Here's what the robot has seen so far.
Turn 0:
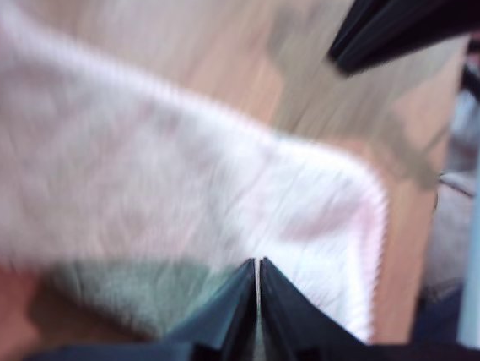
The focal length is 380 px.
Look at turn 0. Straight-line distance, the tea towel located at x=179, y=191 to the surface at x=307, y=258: 78mm.
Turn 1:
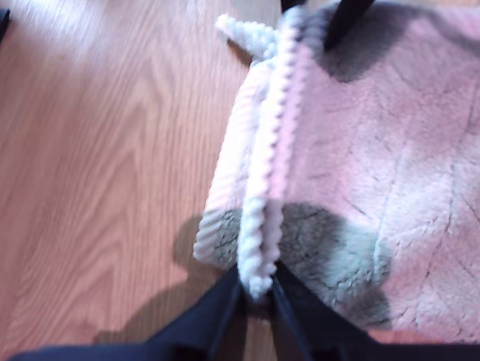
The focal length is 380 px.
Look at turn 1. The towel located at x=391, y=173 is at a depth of 170mm.
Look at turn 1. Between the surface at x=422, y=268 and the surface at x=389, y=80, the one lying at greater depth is the surface at x=389, y=80.
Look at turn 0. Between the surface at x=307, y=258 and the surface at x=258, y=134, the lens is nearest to the surface at x=307, y=258.
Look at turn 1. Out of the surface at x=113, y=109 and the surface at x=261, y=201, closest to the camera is the surface at x=261, y=201.
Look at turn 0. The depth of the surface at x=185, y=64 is 265mm.
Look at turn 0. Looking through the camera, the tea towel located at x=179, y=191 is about 211mm away.
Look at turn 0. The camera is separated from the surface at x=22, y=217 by 197mm.
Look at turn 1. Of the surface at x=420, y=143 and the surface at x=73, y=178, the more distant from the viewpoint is the surface at x=73, y=178.
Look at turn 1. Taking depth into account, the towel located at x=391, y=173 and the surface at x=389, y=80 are 45mm apart.
